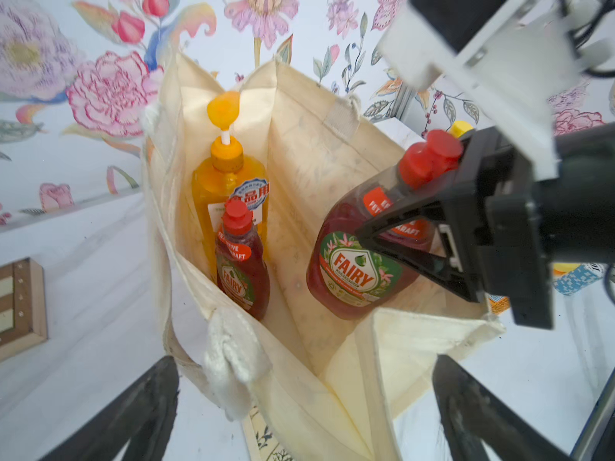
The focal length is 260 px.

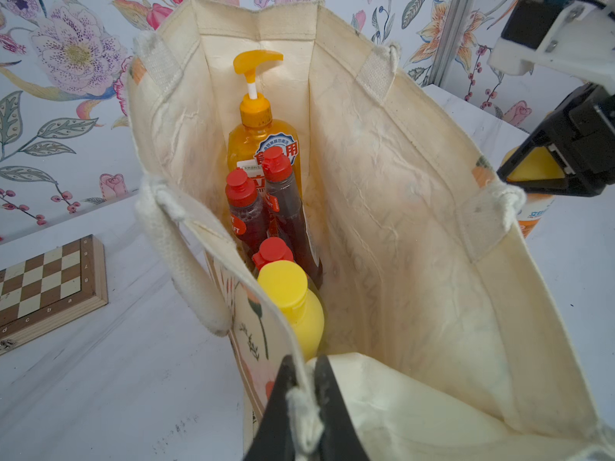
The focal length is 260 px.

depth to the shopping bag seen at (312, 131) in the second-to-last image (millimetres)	279
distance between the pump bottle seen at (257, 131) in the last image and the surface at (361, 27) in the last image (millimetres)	501
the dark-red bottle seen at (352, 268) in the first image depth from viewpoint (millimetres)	217
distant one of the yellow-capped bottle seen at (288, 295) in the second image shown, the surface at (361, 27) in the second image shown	surface at (361, 27) in the second image shown
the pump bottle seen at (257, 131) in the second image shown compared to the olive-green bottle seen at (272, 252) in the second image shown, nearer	olive-green bottle
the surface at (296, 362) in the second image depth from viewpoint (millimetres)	81
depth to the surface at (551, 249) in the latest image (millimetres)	423
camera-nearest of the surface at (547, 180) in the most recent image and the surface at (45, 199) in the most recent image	surface at (547, 180) in the most recent image
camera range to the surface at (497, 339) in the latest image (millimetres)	130
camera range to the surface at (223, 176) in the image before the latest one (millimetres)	282
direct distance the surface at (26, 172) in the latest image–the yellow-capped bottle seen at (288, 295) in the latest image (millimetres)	594
